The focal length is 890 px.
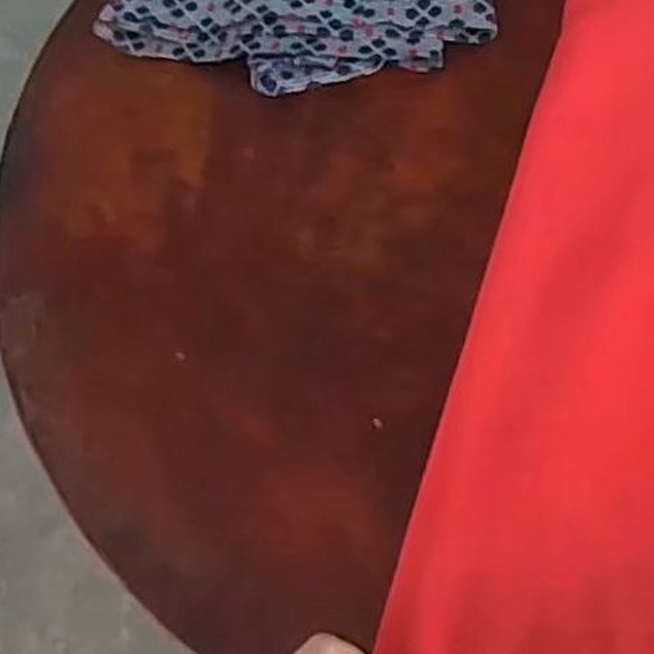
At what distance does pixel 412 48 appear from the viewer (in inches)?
23.27

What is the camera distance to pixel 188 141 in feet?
1.958

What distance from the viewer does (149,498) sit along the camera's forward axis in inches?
18.62

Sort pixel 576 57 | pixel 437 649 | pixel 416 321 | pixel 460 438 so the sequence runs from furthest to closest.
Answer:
pixel 576 57 > pixel 416 321 > pixel 460 438 > pixel 437 649

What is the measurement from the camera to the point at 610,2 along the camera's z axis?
579 millimetres

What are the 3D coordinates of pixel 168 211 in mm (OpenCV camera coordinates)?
(-100, -74, 568)

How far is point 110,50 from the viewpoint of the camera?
63.8cm

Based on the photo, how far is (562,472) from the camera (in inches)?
17.10

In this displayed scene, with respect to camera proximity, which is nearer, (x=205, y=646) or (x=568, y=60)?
(x=205, y=646)

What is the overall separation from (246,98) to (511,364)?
274 millimetres

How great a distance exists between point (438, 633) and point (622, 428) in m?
0.134

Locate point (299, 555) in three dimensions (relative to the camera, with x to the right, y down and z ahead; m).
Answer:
(-0.013, 0.111, 0.445)

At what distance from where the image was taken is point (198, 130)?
0.602 metres

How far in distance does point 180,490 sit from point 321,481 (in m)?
0.073

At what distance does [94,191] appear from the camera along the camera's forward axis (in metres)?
0.583

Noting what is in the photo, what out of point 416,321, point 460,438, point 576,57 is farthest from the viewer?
point 576,57

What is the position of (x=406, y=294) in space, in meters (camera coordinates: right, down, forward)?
(0.046, -0.019, 0.511)

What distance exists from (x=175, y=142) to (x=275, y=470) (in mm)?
247

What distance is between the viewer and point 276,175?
22.45 inches

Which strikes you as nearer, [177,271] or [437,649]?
[437,649]

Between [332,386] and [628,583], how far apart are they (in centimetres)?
18.0

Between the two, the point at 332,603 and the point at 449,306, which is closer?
the point at 332,603

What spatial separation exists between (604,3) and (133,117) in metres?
0.333
